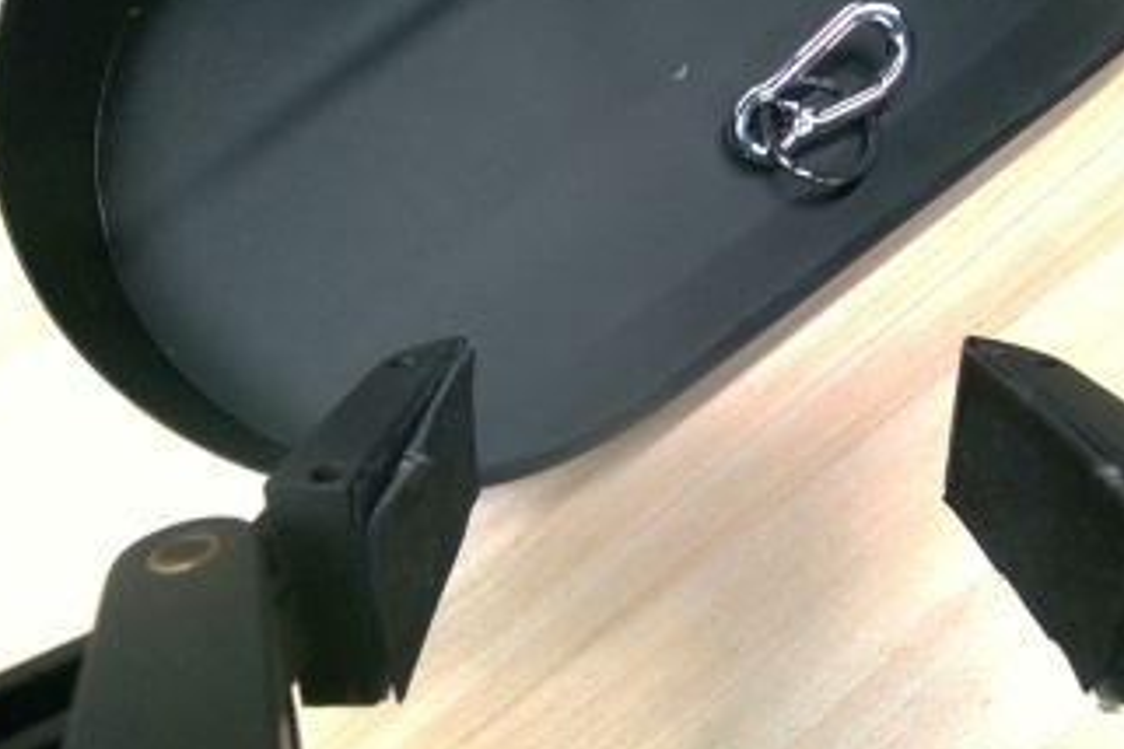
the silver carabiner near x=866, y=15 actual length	5.1 centimeters
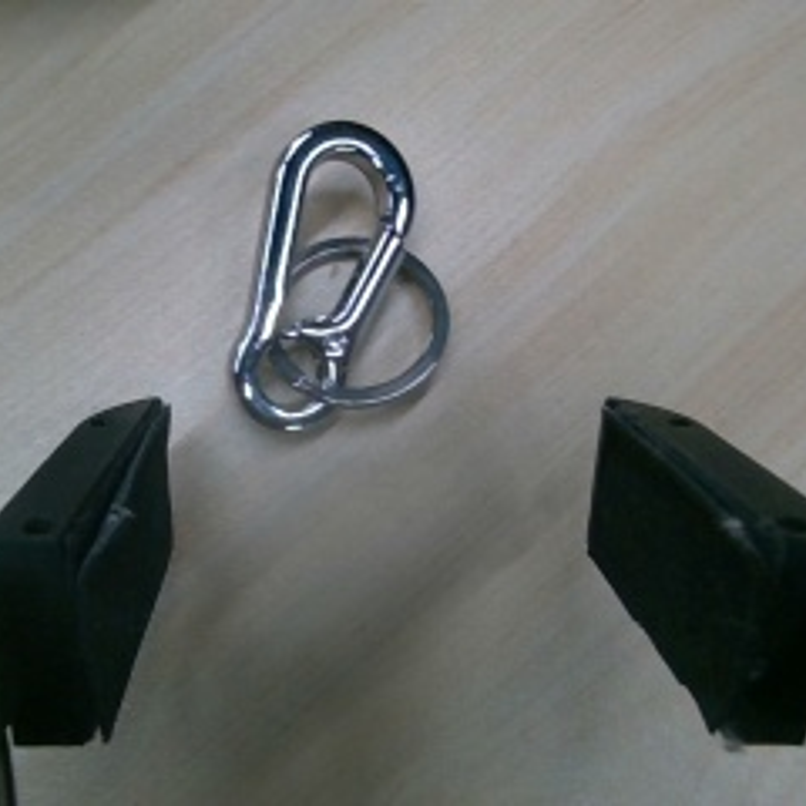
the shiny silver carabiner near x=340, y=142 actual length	4.6 centimeters
